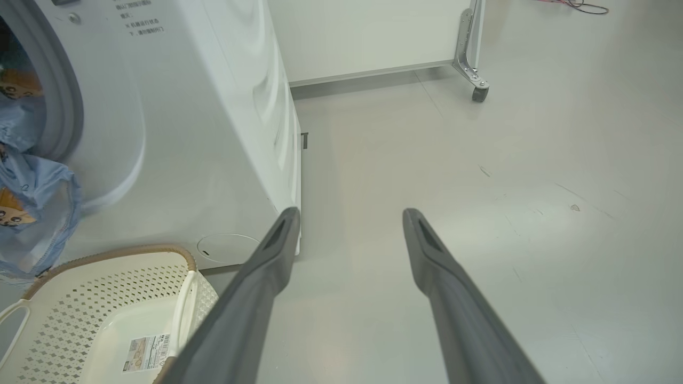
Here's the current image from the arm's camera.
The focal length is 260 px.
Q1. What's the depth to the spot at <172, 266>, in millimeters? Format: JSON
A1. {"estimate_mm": 409}

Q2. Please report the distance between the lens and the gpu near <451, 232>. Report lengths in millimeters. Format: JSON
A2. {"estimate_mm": null}

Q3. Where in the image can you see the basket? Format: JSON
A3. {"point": [102, 314]}

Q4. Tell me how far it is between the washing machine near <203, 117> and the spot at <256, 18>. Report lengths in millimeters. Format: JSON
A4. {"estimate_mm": 242}

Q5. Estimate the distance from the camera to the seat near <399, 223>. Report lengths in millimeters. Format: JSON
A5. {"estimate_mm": null}

